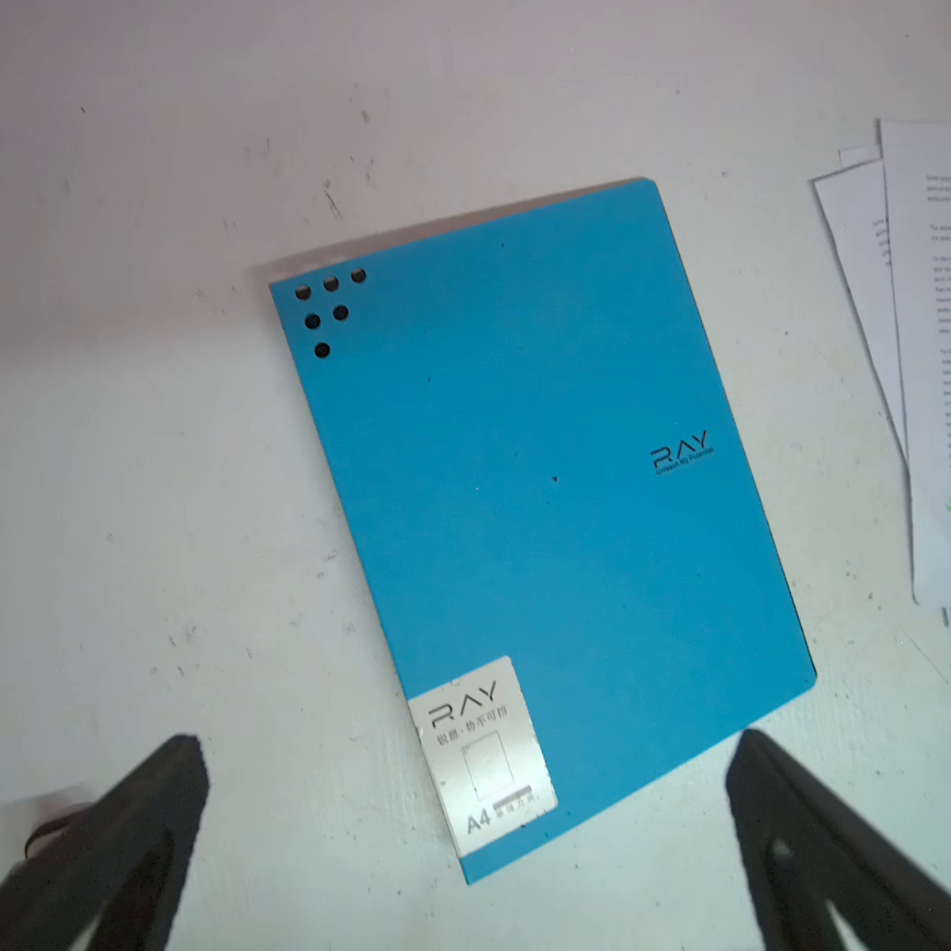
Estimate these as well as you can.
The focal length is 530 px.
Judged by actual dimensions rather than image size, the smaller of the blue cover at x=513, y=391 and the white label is the white label.
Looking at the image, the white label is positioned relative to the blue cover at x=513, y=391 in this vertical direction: down.
